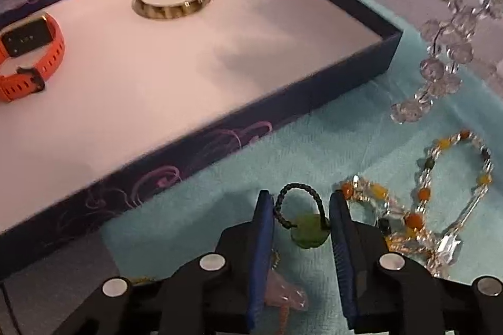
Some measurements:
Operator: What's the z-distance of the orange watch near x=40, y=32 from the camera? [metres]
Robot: 0.168m.
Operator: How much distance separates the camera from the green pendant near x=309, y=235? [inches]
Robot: 4.6in.
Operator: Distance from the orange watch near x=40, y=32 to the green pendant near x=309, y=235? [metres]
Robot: 0.220m.
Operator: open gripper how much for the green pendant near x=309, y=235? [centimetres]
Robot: 1.3cm.
